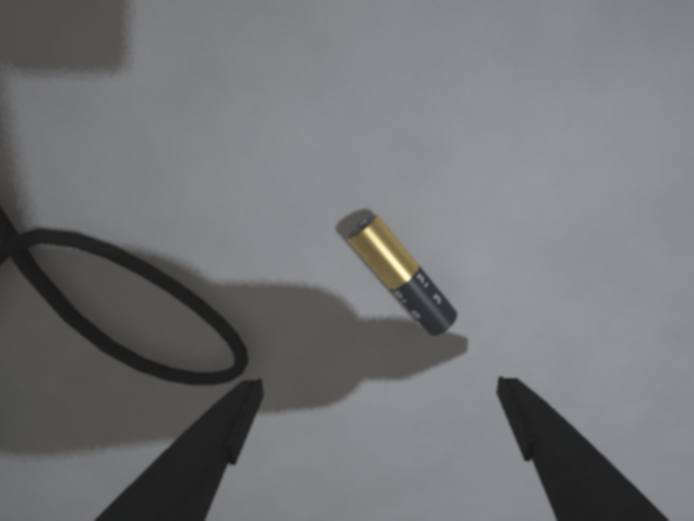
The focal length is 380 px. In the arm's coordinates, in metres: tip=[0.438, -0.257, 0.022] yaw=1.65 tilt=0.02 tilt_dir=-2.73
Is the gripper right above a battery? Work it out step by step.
Battery: at (402, 275)
Where the gripper would land: (380, 344)
Gap right in the image ≈ 0.008 m
Gap up in the image ≈ 0.037 m
Image right, in the arm's axes = (cos(yaw), sin(yaw)) = (cos(1.65), sin(1.65)) = (-0.079, 0.997)
Image up, in the arm's axes = (-sin(yaw), cos(yaw)) = (-0.997, -0.079)
Move = gap right × image right + gap up × image up = 0.008 × (-0.079, 0.997) + 0.037 × (-0.997, -0.079) = (-0.038, 0.005) m
Target = tip + move = (0.438, -0.257) + (-0.038, 0.005) = (0.400, -0.252) m
Distance to move = √((-0.038)² + 0.005²) = 0.038 m
Lined up (within 0.02 m)? 0.038 ≥ 0.02, so no
